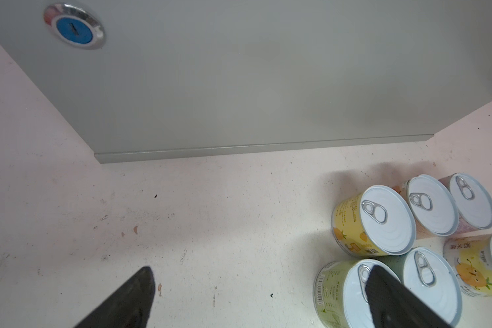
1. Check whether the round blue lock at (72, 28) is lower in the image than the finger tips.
No.
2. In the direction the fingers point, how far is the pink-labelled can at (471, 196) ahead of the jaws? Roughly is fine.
Along the tool axis, the pink-labelled can at (471, 196) sits beyond the tool tip by 19 cm.
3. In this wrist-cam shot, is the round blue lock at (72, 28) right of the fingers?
No
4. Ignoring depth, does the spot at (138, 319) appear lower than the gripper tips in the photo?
Yes.
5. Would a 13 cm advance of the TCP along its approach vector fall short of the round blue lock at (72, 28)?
No
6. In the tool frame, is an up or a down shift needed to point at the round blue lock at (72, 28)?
In gripper coordinates, pointing straight at the round blue lock at (72, 28) requires the gripper to move up.
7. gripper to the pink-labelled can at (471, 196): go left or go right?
To bring the tool in line with the pink-labelled can at (471, 196), nudge it right.
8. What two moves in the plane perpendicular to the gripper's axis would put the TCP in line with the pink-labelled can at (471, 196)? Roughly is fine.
To line the gripper up with the pink-labelled can at (471, 196) in its own frame, it should move 30 cm to the right and 10 cm down.
